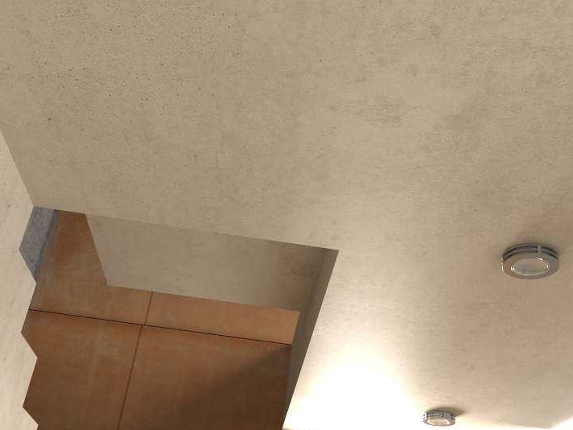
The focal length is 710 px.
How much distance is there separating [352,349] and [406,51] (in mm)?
1838

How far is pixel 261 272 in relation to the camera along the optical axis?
128 inches

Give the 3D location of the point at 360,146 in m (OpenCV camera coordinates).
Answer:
(0.19, -0.18, 1.86)

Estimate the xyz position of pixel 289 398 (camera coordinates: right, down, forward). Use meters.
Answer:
(0.02, 1.06, 4.12)

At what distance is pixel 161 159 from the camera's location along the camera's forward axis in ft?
6.64

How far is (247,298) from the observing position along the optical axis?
3.51 meters

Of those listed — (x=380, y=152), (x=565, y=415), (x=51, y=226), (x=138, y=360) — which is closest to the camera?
(x=380, y=152)

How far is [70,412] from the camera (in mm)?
4464

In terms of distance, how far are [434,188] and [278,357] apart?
299 cm

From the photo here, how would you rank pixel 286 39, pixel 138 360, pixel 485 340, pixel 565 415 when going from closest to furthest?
pixel 286 39, pixel 485 340, pixel 565 415, pixel 138 360

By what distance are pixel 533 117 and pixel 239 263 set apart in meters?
1.77

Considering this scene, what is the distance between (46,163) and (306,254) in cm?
126

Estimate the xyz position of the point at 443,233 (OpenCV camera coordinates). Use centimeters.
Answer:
(48, 6, 219)

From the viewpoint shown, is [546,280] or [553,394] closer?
[546,280]

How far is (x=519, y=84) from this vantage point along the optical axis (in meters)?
1.59

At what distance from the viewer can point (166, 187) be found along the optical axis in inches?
84.5

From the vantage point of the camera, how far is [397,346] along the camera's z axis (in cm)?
303

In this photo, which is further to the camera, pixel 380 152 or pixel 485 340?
pixel 485 340

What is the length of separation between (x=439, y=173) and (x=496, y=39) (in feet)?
1.65

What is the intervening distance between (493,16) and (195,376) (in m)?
3.66

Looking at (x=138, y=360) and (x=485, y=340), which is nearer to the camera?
(x=485, y=340)

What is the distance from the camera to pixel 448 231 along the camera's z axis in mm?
2172

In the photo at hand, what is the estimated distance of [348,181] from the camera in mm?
2006
